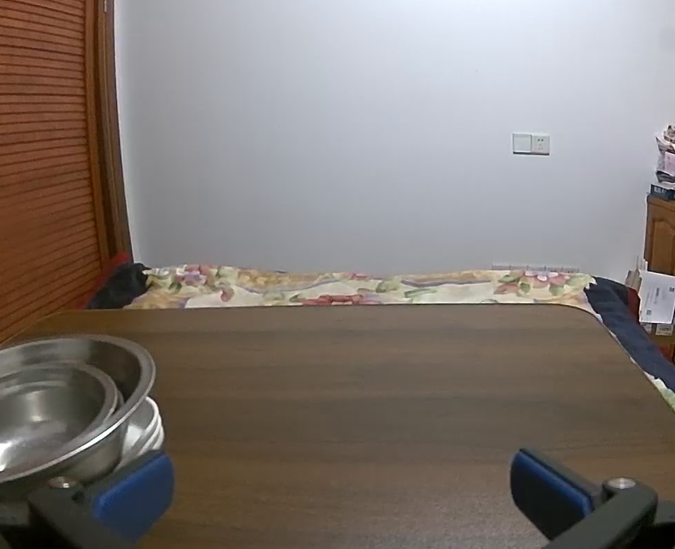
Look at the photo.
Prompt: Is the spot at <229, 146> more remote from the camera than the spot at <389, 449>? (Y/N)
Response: Y

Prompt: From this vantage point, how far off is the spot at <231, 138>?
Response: 7.7 feet

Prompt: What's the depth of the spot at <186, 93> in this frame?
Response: 7.6 feet

